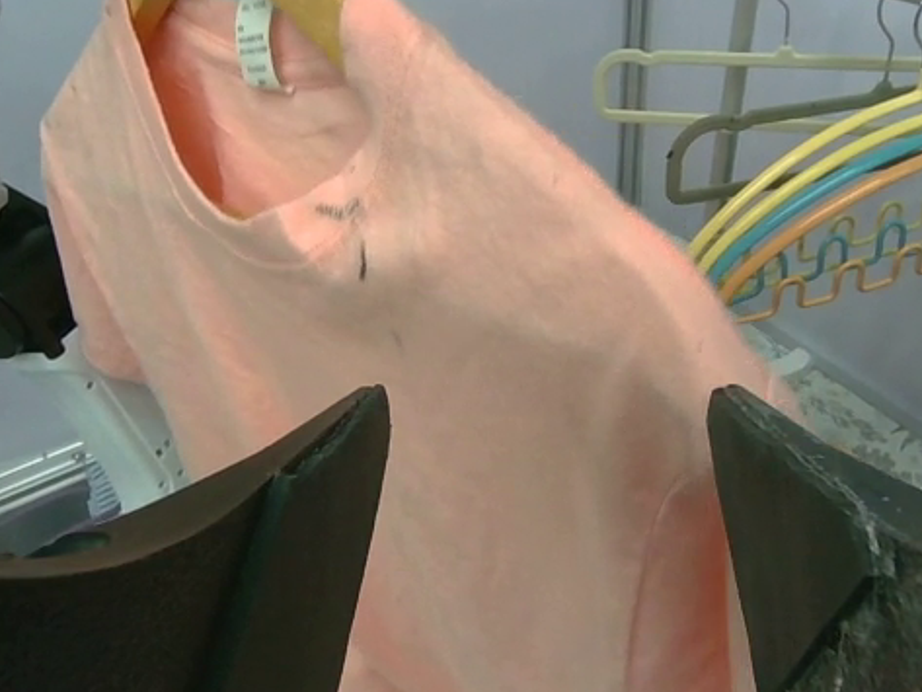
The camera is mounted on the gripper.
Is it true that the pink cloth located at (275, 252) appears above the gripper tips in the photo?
Yes
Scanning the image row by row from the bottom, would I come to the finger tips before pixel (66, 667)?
No
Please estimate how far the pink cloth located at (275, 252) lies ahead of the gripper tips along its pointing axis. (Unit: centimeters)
9.3 centimeters
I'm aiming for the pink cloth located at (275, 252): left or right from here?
Left
